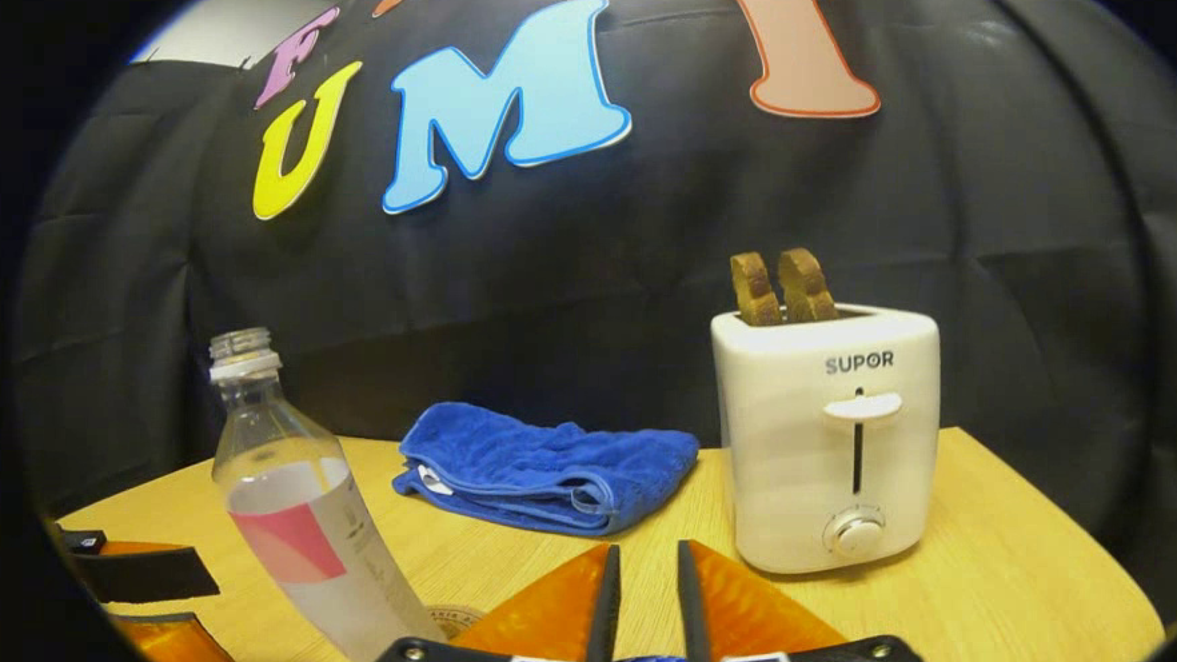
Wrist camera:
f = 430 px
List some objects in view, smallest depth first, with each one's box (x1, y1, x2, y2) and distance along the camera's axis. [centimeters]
- white toaster: [710, 304, 941, 573]; 19.1 cm
- toast slice: [777, 248, 838, 323]; 27.1 cm
- toast slice: [730, 252, 782, 327]; 27.2 cm
- blue towel: [394, 403, 698, 537]; 40.1 cm

